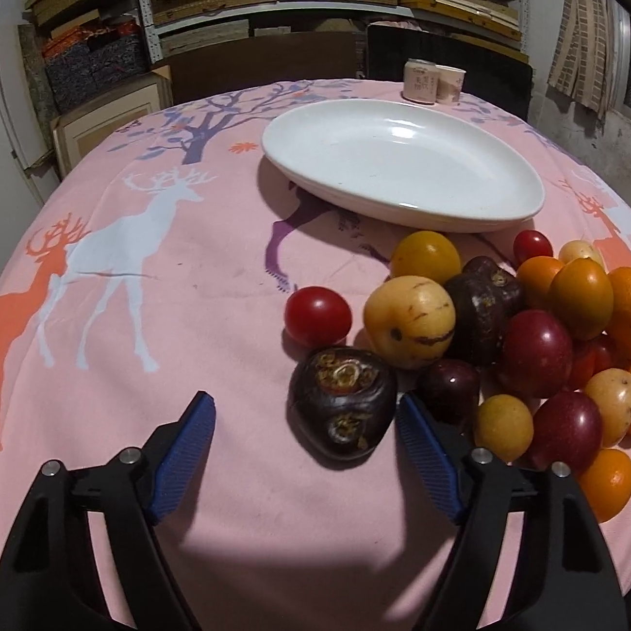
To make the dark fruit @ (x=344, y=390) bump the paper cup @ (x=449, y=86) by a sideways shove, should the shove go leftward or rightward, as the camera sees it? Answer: Rightward
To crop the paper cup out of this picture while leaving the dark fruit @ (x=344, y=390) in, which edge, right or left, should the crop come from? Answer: Right
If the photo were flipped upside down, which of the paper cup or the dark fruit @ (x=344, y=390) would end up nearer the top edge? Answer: The dark fruit
